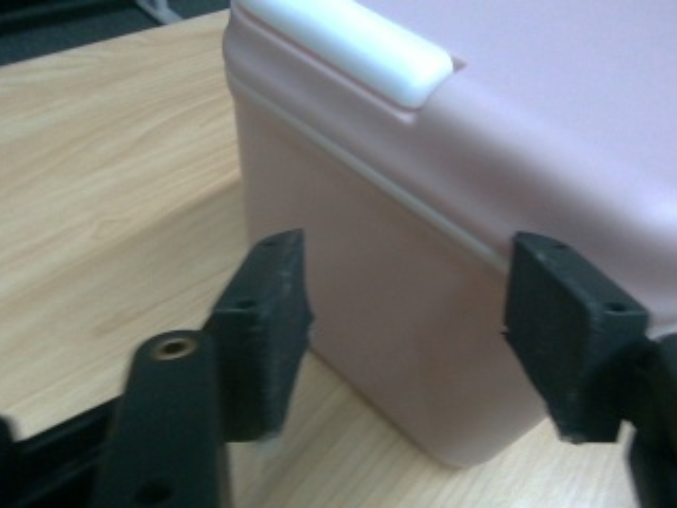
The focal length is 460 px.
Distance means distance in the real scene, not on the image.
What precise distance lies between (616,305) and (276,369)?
5.7 centimetres

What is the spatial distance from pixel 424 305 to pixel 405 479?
93 millimetres

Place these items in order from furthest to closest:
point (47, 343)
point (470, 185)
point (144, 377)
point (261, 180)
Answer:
1. point (47, 343)
2. point (261, 180)
3. point (470, 185)
4. point (144, 377)

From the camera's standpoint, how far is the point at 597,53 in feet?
0.39

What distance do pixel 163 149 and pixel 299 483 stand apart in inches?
9.06

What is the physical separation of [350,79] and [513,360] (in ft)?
0.28

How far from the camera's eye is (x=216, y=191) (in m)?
0.29

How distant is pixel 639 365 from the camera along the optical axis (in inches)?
2.73

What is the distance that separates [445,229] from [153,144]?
0.26 m

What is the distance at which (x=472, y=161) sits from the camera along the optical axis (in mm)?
97

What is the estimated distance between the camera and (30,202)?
0.895 ft

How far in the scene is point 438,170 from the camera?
104mm

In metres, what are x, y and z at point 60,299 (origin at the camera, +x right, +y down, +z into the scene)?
(-0.137, 0.023, 0.234)

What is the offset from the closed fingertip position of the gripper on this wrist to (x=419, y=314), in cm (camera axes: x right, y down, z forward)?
(1.1, 1.2, 3.9)

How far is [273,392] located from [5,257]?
0.770ft

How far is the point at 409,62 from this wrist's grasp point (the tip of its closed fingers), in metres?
0.06

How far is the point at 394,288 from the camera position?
0.15m

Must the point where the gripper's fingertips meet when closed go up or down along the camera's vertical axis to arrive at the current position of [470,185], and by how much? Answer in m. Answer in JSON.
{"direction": "up", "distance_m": 0.023}

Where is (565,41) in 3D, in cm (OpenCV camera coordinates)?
(6.3, -5.9, 12.4)

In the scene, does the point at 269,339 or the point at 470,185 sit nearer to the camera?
the point at 269,339

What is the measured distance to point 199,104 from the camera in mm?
352

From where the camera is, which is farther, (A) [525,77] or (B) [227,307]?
(A) [525,77]

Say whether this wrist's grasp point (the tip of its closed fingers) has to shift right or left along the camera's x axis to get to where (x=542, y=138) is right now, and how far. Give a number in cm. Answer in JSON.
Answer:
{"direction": "right", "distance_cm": 2.5}

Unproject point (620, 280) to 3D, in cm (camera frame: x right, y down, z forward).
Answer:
(5.7, 0.5, 8.8)

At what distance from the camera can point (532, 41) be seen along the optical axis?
0.12 meters

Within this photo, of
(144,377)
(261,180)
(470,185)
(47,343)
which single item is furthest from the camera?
(47,343)
